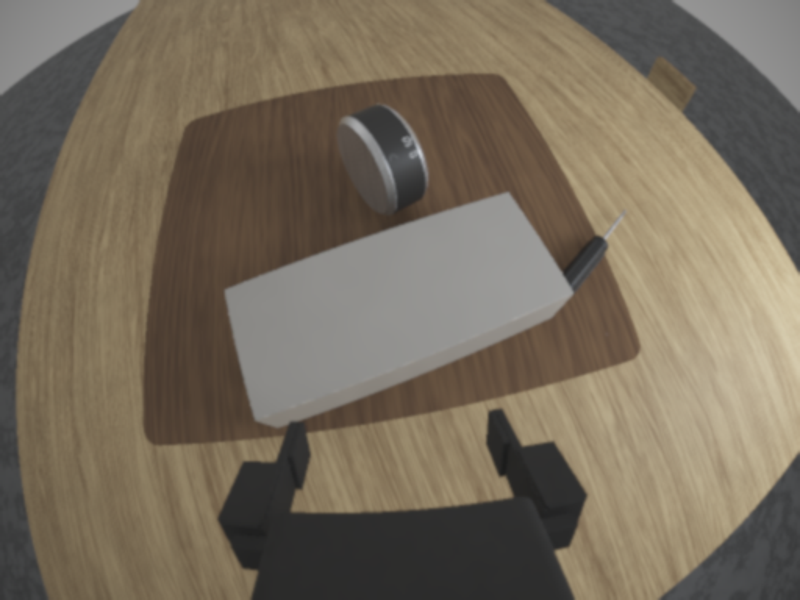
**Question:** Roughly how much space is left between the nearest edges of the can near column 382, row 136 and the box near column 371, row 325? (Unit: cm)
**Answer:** 2 cm

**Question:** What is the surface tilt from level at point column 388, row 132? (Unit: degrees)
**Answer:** 20 deg

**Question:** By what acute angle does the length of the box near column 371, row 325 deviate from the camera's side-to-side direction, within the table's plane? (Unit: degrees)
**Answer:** 22 deg

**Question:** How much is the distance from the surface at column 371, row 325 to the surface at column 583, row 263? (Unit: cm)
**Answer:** 17 cm

